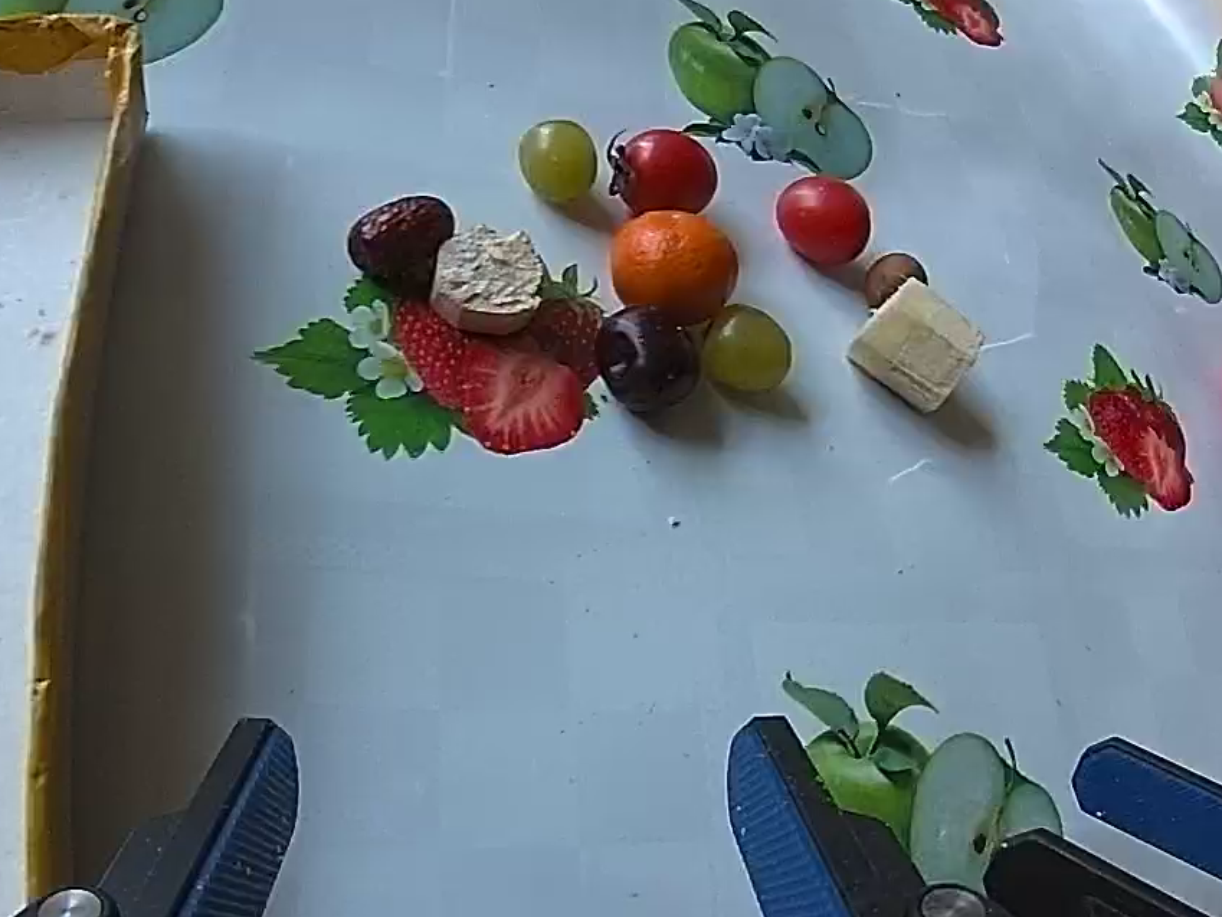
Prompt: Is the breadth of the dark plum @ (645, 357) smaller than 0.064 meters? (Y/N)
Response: Y.

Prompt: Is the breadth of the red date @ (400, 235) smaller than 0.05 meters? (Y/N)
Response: Y.

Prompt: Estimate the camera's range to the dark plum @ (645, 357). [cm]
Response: It's 22.2 centimeters away.

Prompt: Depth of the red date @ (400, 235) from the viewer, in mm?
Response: Estimated at 223 millimeters.

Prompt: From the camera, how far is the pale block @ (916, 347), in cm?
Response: 24.1 centimeters or so.

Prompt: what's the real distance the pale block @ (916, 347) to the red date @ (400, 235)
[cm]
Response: They're about 15.1 centimeters apart.

